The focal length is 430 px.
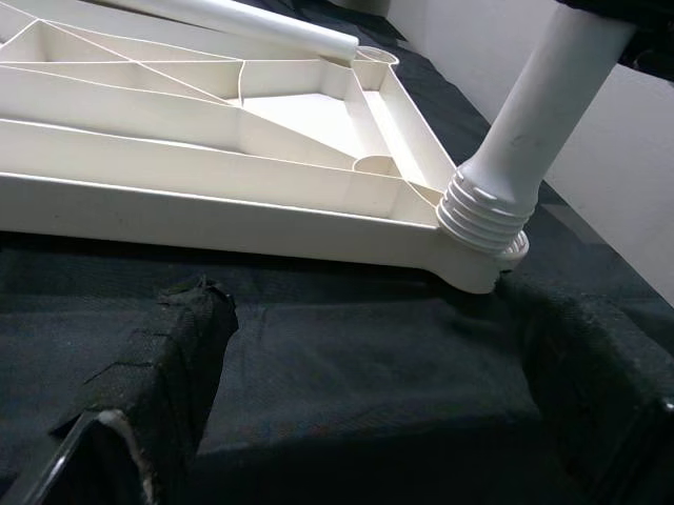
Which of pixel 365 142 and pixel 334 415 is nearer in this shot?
pixel 334 415

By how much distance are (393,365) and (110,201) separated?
174mm

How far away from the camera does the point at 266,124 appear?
1.040 ft

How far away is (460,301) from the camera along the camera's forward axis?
27.7 centimetres

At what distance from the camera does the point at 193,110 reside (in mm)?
310

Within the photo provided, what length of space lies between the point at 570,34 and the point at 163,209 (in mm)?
223

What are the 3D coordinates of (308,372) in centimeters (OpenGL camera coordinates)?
(-1.5, -6.1, -21.7)

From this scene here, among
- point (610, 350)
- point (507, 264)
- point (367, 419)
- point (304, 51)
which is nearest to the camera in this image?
point (610, 350)

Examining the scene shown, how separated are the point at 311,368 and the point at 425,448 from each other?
0.067 metres

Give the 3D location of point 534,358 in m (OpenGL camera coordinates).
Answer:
(0.040, -0.021, -0.087)

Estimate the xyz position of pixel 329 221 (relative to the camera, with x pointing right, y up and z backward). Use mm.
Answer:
(-5, 19, -253)

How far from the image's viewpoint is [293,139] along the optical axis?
1.037 feet

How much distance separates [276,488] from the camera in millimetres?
179

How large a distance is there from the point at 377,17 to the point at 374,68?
0.462 m

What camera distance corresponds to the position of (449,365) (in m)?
0.234

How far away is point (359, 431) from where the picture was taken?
196 mm

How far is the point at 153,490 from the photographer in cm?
6.2

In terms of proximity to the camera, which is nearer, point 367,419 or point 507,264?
point 367,419

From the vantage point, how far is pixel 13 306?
20.1cm

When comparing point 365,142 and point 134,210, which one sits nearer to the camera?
point 134,210

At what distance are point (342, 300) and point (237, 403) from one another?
85mm

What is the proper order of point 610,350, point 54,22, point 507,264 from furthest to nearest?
point 54,22, point 507,264, point 610,350
